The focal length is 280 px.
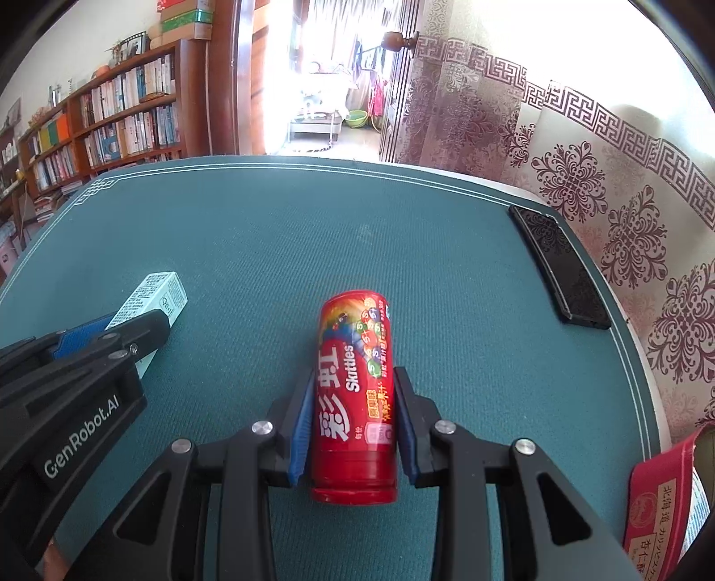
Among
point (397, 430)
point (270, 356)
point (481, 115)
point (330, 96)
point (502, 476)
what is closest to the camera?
point (502, 476)

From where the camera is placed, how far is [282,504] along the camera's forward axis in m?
0.094

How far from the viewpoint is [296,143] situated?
272.9cm

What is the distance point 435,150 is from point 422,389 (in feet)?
1.353

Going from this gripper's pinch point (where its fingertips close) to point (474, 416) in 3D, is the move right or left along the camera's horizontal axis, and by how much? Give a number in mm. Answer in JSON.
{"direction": "right", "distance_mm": 63}

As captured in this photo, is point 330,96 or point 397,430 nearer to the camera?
point 397,430

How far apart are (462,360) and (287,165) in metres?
0.272

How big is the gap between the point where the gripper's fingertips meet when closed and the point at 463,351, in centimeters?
6.9

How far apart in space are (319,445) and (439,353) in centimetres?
8.9

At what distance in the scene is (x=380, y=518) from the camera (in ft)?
0.308

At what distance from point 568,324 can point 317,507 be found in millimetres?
220

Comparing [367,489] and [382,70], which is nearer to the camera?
[367,489]

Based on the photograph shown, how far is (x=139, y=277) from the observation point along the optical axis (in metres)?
0.163

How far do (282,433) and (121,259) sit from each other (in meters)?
0.218

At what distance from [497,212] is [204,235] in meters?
0.295

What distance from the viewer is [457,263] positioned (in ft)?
0.662

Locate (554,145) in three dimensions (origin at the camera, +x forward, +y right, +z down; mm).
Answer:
(267, 293, -235)

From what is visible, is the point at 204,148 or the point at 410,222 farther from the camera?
the point at 204,148

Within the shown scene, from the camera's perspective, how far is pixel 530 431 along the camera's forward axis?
122 mm

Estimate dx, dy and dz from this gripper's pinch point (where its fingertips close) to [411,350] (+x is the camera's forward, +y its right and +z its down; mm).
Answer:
(21, 31, -12)

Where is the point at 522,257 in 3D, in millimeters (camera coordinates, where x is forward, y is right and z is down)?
(221, 159, -46)

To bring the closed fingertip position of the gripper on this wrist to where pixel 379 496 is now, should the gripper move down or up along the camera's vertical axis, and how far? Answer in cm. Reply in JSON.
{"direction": "down", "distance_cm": 2.8}

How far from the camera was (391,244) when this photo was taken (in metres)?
0.206

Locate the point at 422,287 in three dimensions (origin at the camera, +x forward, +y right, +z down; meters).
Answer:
(0.181, 0.047, -0.013)

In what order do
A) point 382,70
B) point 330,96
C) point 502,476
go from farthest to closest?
point 382,70
point 330,96
point 502,476

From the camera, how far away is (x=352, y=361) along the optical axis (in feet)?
0.335

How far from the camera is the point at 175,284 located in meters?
0.138
